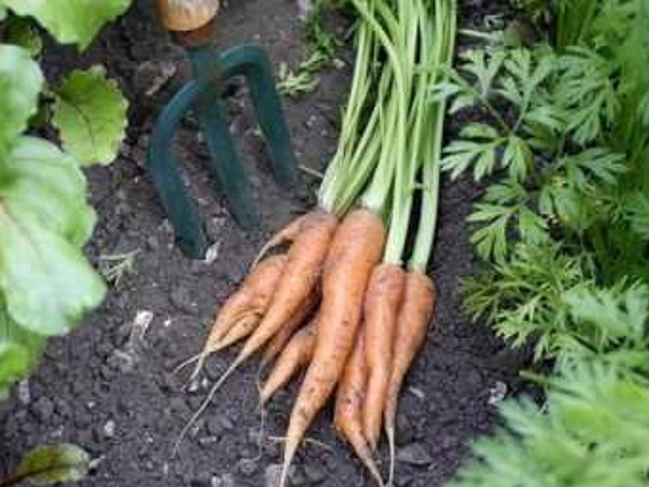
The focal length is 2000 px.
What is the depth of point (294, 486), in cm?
91.8
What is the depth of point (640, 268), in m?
0.864
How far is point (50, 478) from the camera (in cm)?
87.9
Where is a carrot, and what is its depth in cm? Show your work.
Position in the image: (336, 317)
Edges: (283, 484), (369, 211)
Size in the image = √((369 - 283)² + (484 - 211)²) = 286 px
Real size ≈ 13.5 cm
Distance from the camera = focal length × real size / size in the image = 2000 × 13.5 / 286 = 94.4 cm
